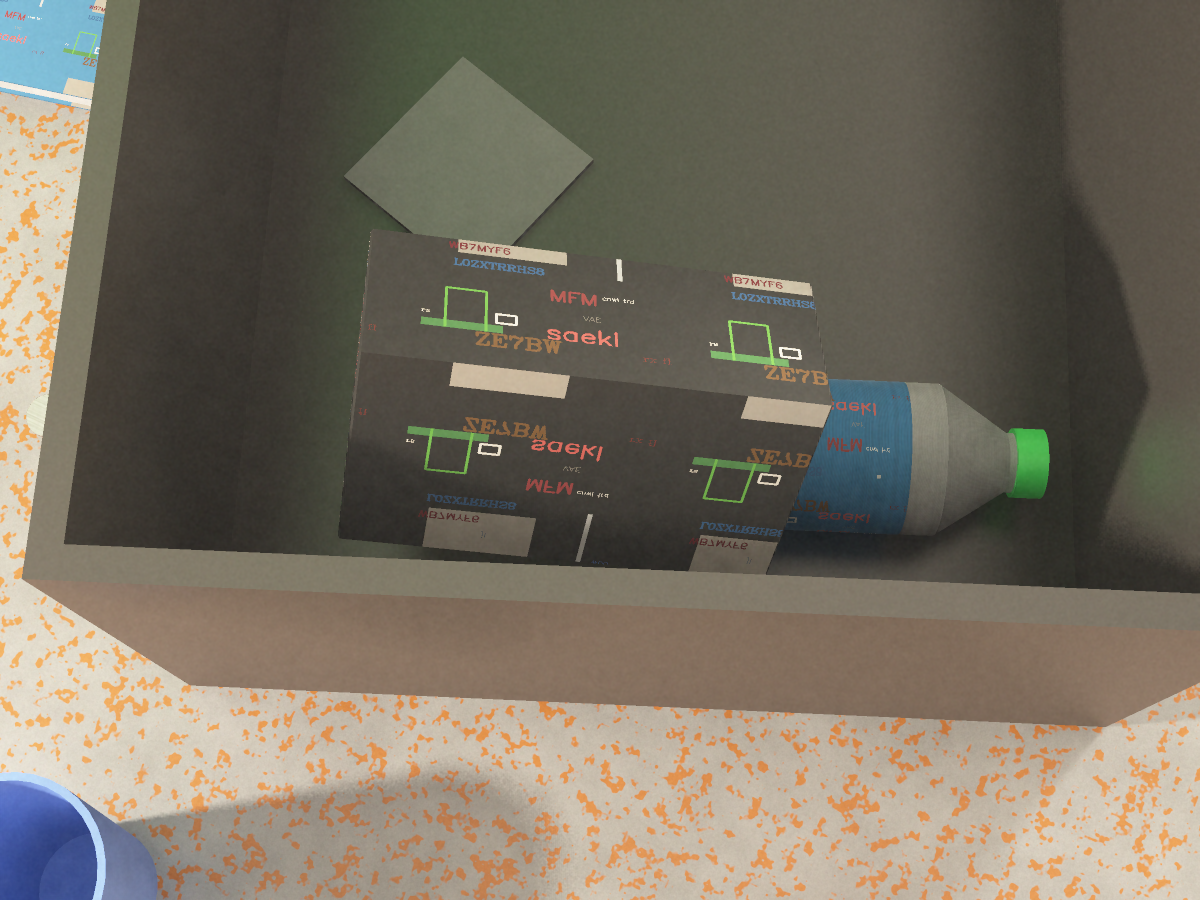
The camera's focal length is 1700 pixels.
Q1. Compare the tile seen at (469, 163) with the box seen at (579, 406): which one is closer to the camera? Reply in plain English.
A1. In the depth comparison of the tile seen at (469, 163) and the box seen at (579, 406), the closer one is the box.

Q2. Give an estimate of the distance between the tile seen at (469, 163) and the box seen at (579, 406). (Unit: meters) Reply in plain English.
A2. From the tile seen at (469, 163) to the box seen at (579, 406) it is 0.259 metres.

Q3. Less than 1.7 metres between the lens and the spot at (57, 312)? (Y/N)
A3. Y

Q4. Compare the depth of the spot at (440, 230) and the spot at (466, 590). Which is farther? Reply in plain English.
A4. From the camera's viewpoint, the farther of the spot at (440, 230) and the spot at (466, 590) is the spot at (440, 230).

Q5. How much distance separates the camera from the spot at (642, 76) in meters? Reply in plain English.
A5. The spot at (642, 76) is at a depth of 0.827 metres.

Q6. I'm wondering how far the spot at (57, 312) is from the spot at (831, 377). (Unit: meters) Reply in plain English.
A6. The actual distance between the spot at (831, 377) and the spot at (57, 312) is close to 0.363 metres.

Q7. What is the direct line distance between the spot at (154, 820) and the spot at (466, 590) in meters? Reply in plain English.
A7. A straight line from the spot at (154, 820) to the spot at (466, 590) would be 0.273 metres long.

